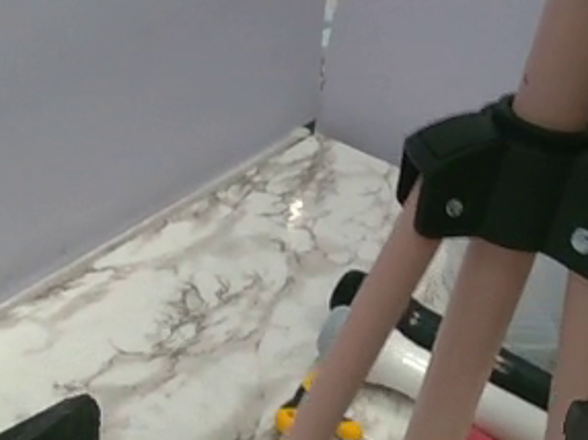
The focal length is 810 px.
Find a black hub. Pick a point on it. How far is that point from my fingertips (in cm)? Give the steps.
Where the fingertips would meet: pixel (329, 418), depth: about 14.9 cm
Black hub: pixel (525, 184), depth: about 19.0 cm
Forward = object depth - fingertip depth = 19.0 - 14.9 = 4.1 cm
Right of the fingertips: about 4.4 cm
Down from the fingertips: about -5.0 cm
Straight-line distance = sqrt(forward^2 + right^2 + down^2) = sqrt(4.1^2 + 4.4^2 + (-5.0)^2) = 7.8 cm
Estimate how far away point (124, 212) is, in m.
0.680
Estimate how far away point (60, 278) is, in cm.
61.2
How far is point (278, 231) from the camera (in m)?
0.723
